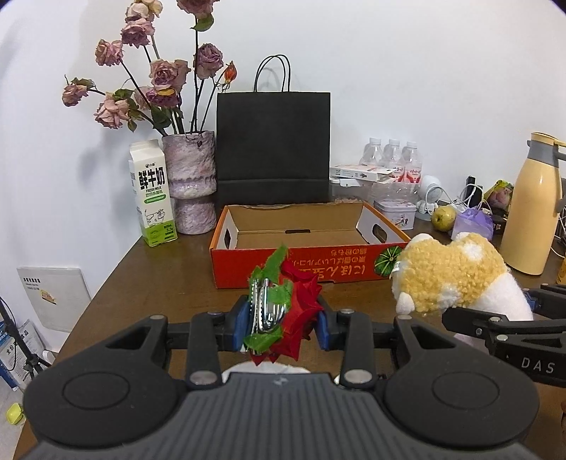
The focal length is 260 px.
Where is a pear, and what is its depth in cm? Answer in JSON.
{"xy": [444, 218], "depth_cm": 59.2}
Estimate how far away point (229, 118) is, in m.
0.53
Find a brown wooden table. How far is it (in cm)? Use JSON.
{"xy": [149, 283], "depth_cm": 41.8}
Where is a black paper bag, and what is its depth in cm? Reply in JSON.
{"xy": [272, 149], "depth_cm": 56.0}
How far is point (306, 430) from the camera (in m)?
0.04
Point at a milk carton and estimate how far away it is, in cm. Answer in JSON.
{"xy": [152, 191], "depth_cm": 51.6}
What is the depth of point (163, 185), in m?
0.53
